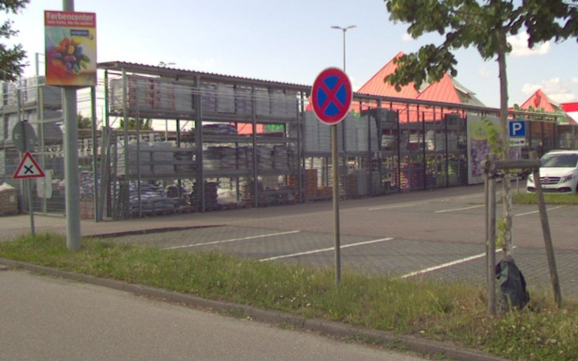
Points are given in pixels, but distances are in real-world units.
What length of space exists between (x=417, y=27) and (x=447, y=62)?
43 cm

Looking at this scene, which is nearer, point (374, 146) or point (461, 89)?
point (374, 146)

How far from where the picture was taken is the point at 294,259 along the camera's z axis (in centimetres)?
976

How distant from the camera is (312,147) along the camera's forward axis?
25.1 m

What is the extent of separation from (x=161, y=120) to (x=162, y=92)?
4.74 feet

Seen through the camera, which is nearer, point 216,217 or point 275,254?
point 275,254

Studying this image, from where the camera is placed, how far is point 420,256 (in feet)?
32.4

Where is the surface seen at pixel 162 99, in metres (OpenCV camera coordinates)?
(-4.09, -2.55, 19.61)

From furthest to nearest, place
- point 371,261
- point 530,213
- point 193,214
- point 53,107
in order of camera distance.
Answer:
1. point 53,107
2. point 193,214
3. point 530,213
4. point 371,261

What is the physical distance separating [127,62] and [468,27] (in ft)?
49.3

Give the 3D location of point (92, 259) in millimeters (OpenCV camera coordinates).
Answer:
(-2747, 1076, 8541)

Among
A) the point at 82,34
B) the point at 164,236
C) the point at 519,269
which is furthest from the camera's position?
the point at 164,236

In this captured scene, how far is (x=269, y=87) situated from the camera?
23.4 metres

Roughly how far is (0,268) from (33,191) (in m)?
13.9

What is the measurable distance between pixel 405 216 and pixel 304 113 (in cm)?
833

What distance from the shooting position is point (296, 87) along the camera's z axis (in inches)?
962

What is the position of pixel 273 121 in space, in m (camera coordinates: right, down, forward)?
(-0.57, -2.23, 23.38)

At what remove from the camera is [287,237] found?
13.1m

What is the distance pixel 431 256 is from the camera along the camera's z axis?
9828 millimetres

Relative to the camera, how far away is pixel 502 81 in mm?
5238

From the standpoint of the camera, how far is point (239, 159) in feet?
72.6

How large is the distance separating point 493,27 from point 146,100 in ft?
49.8
